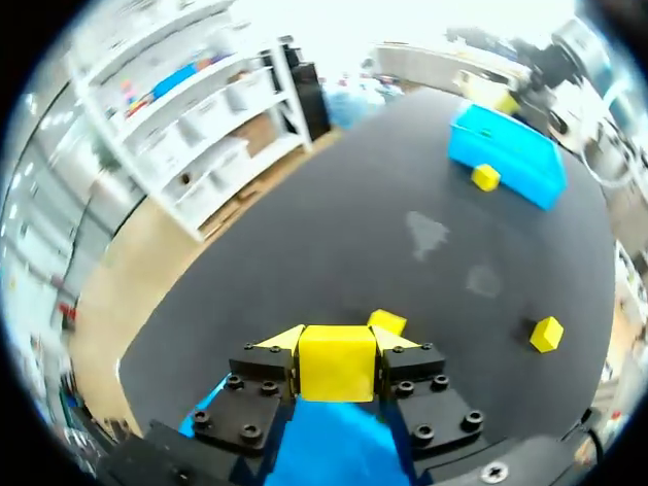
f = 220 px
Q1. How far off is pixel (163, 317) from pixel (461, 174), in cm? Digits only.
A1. 55.9

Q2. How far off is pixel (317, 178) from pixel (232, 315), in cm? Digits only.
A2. 25.4

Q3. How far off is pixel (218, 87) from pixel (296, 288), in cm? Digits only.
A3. 156.1

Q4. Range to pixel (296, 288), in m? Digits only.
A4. 0.260

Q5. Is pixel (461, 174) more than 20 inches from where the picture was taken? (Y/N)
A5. N

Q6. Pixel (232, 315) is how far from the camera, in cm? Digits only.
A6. 25.5

